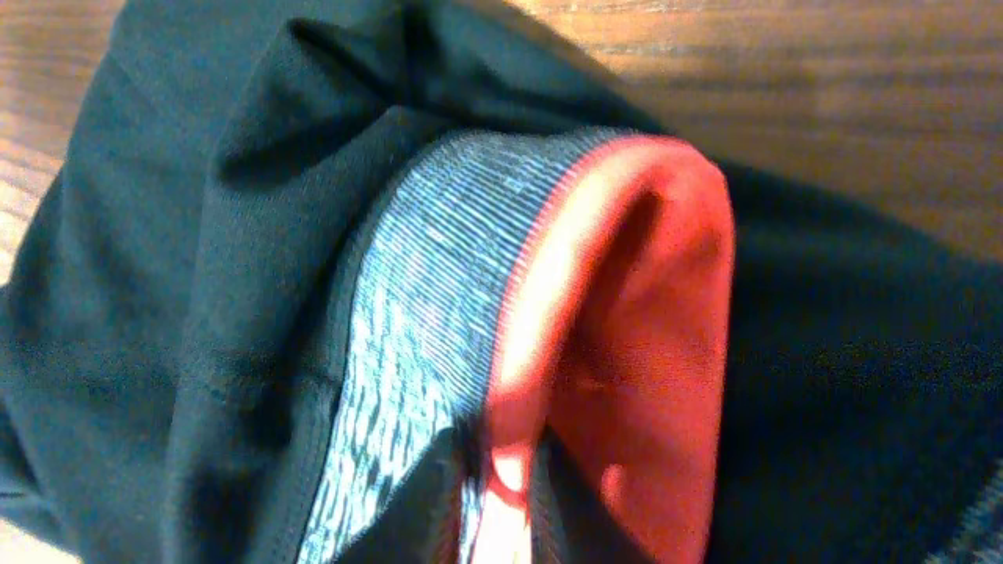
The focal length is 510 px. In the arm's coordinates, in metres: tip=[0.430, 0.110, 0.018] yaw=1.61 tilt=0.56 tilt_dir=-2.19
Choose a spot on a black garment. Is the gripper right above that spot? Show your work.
Black garment: pixel (267, 104)
Where the gripper would land: (495, 466)
Error right in the image ≈ -0.059 m
Error up in the image ≈ 0.072 m
Image right, in the arm's axes = (cos(yaw), sin(yaw)) = (cos(1.61), sin(1.61)) = (-0.039, 0.999)
Image up, in the arm's axes = (-sin(yaw), cos(yaw)) = (-0.999, -0.039)
Move = error right · image right + error up · image up = -0.059 · (-0.039, 0.999) + 0.072 · (-0.999, -0.039) = (-0.070, -0.062) m
Goal = tip + move = (0.430, 0.110) + (-0.070, -0.062) = (0.360, 0.048) m
Length of the move = √((-0.070)² + (-0.062)²) = 0.094 m
Lined up (within 0.02 m)? 0.094 ≥ 0.02, so no
